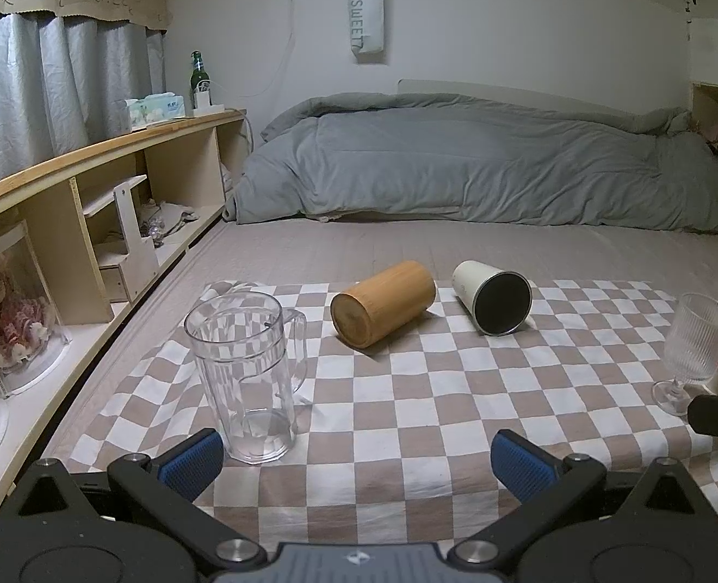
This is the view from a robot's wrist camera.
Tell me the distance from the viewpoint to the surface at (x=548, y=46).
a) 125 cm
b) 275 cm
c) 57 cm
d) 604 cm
a)
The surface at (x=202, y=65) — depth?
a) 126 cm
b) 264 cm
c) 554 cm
a)
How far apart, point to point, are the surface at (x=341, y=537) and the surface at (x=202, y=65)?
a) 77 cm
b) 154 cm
b)
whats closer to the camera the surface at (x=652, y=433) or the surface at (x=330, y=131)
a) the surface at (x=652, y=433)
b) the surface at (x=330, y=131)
a)
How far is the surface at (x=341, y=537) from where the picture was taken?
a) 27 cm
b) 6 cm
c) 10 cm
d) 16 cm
a)
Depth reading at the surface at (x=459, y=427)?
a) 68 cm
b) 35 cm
b)
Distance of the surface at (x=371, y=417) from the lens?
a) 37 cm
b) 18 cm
a)
